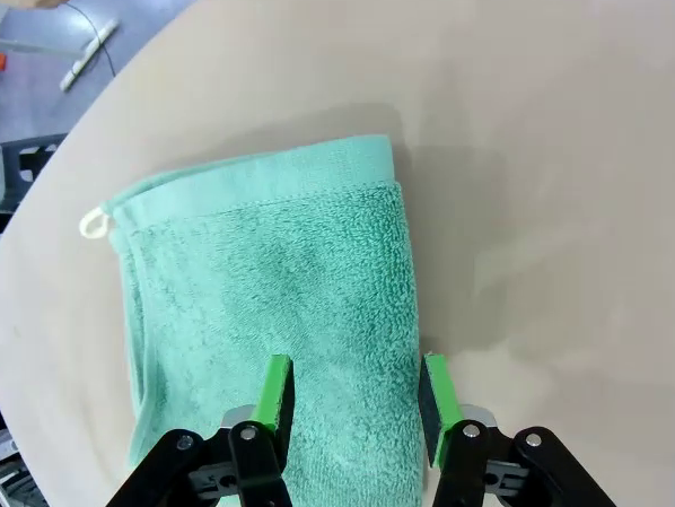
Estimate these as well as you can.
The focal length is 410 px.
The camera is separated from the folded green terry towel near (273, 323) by 0.165 metres.
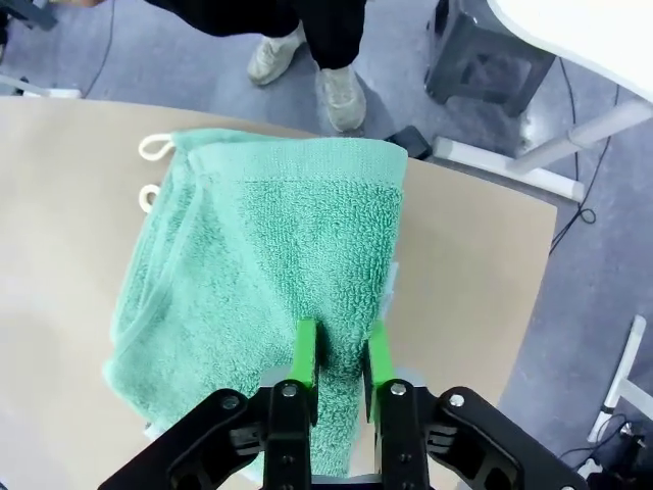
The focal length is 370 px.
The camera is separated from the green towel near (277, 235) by 0.160 metres.
